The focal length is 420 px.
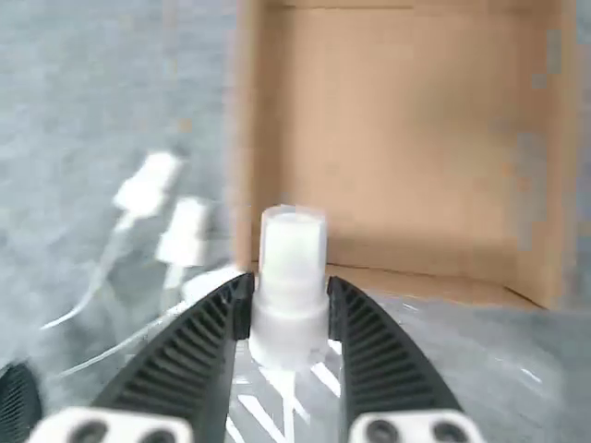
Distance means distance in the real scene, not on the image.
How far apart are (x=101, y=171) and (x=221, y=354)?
230 mm

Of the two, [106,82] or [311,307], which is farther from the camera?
[106,82]

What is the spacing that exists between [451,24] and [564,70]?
6.6 centimetres

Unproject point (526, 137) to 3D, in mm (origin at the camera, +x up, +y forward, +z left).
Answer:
(48, 234, -125)

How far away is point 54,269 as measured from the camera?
29.5 centimetres

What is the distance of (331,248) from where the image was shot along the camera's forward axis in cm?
26.1

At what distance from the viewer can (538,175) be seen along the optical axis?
23.3 centimetres

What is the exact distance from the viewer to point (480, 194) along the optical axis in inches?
9.49

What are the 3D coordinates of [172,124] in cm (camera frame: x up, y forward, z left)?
(6.5, 27.6, 8.7)

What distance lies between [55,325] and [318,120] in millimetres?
233

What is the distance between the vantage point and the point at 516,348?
240mm

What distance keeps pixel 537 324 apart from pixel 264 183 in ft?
0.584

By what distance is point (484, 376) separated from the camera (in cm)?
24.4

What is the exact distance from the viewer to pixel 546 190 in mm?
233

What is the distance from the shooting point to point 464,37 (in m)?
0.238

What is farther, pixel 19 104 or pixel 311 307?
pixel 19 104

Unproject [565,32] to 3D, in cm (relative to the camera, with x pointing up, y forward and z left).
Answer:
(10.4, 22.7, -14.3)

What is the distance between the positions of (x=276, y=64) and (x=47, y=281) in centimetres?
21.9

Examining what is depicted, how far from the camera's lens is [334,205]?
0.858ft

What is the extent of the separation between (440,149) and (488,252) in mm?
66

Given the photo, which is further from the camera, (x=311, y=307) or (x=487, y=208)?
(x=487, y=208)
